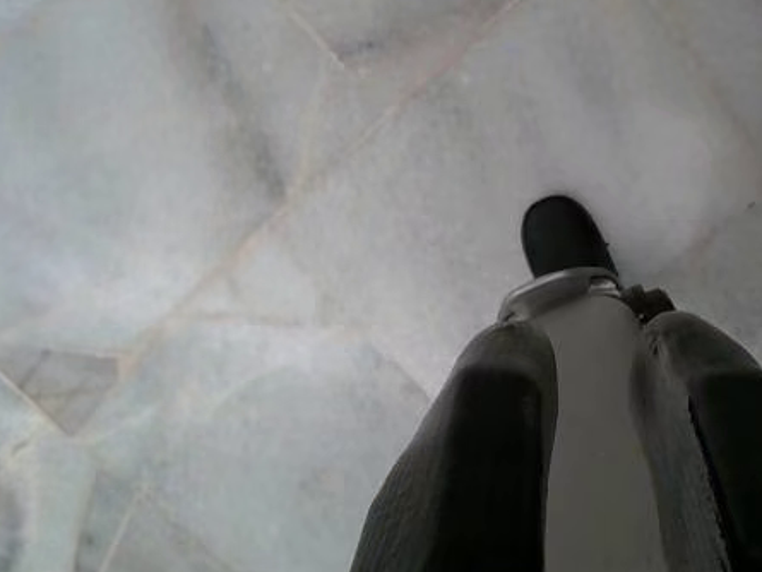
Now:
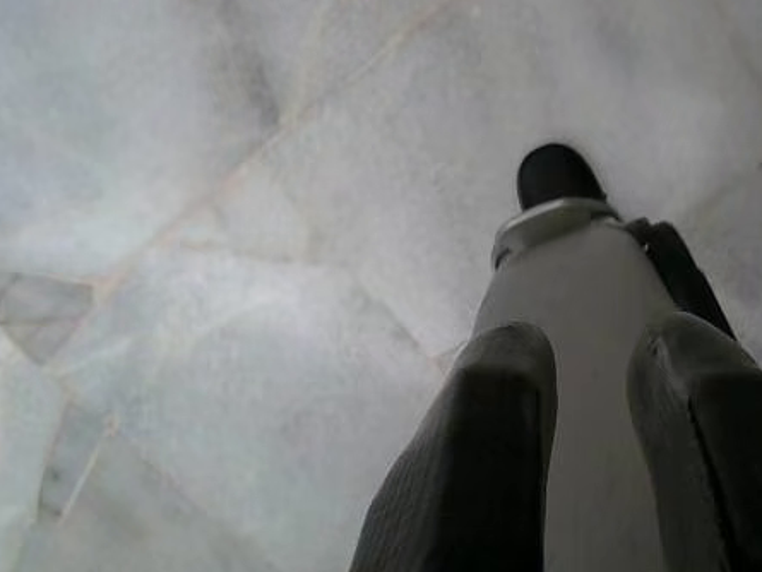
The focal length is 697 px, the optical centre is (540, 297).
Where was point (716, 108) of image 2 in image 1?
[701, 156]
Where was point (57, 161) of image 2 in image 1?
[79, 243]
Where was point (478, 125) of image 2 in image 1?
[474, 186]
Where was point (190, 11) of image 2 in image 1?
[197, 96]
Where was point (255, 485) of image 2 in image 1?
[280, 540]
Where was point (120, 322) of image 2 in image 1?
[144, 391]
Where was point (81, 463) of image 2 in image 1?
[113, 527]
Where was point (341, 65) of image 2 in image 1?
[340, 138]
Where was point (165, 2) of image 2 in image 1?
[172, 89]
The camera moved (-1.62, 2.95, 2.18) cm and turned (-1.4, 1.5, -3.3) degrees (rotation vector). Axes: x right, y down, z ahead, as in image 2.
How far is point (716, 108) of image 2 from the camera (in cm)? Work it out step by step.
In image 1: (701, 156)
Lens distortion: small
Without the rotation = (701, 156) rotated by (1.4, -1.5, 3.3) degrees = (691, 148)
Parallax in y = 148 - 108 = 40 px
Pixels from centre = 148 - 297 = -149 px
Depth = (focal length * move down - pixels from centre * move ahead) / parallax = (697 * 2.95 - (-149) * 2.18) / 40 = (2056.15 - (-324.82)) / 40 = 2380.97 / 40 = 59.5 cm
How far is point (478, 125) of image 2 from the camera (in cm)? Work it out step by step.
In image 1: (474, 186)
Lens distortion: small
Without the rotation = (474, 186) rotated by (1.4, -1.5, 3.3) degrees = (462, 164)
Parallax in y = 164 - 125 = 39 px
Pixels from centre = 164 - 297 = -133 px
Depth = (focal length * move down - pixels from centre * move ahead) / parallax = (697 * 2.95 - (-133) * 2.18) / 39 = (2056.15 - (-289.94)) / 39 = 2346.09 / 39 = 60.2 cm
